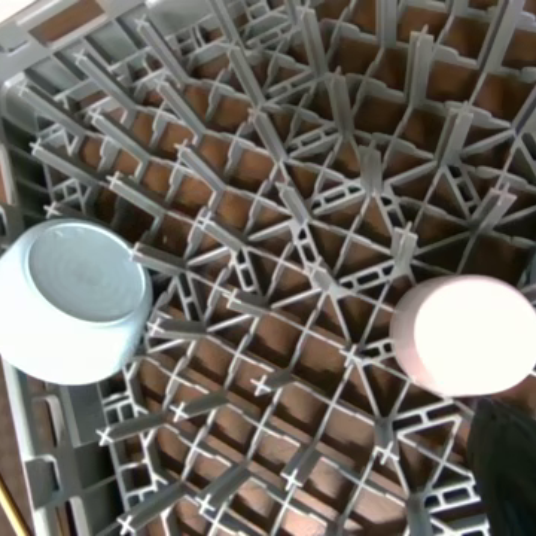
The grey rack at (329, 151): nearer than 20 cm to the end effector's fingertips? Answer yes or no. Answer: No
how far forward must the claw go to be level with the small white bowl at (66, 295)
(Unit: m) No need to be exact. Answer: I'd say 0.19 m.
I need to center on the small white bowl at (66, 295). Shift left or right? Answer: Hmm, left.
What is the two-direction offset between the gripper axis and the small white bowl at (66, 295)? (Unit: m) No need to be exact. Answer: Shift 0.10 m left and 0.07 m down.
